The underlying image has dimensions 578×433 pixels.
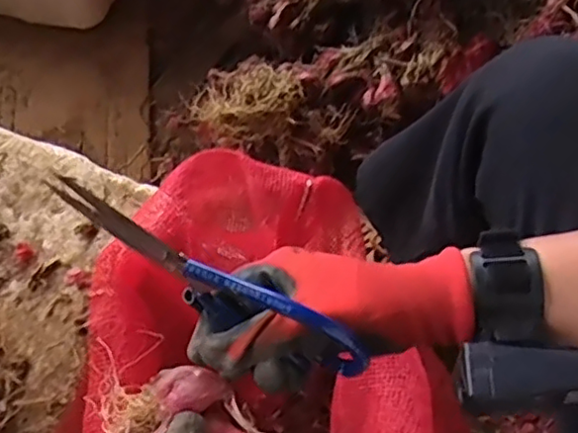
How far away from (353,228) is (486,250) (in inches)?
9.46

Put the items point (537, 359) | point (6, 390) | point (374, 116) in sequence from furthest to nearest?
point (374, 116), point (6, 390), point (537, 359)

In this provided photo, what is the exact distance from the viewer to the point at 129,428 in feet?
1.148

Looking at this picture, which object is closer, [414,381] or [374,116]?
[414,381]

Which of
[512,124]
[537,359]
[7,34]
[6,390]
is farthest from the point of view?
[7,34]

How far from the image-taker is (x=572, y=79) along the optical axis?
407 millimetres

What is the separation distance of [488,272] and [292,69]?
0.635 metres

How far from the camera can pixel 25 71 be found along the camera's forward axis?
40.65 inches

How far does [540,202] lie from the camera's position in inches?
15.86

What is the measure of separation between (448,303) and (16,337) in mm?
374

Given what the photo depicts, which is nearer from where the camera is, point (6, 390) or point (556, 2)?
point (6, 390)

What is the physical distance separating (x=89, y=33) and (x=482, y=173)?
2.740 ft

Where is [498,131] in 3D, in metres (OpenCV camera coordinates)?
(0.139, -0.056, 0.411)

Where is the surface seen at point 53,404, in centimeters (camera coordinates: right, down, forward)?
(-19.2, 15.4, 50.5)

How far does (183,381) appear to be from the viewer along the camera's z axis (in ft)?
1.164

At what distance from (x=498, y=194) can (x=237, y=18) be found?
0.672m

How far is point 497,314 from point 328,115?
58.1 cm

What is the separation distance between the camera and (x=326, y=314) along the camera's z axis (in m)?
0.335

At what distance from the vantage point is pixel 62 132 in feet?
3.215

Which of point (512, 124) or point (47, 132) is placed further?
point (47, 132)

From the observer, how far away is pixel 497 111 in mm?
410

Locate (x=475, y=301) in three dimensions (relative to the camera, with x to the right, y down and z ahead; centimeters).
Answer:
(10.2, 4.6, 33.8)

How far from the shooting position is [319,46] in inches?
38.63
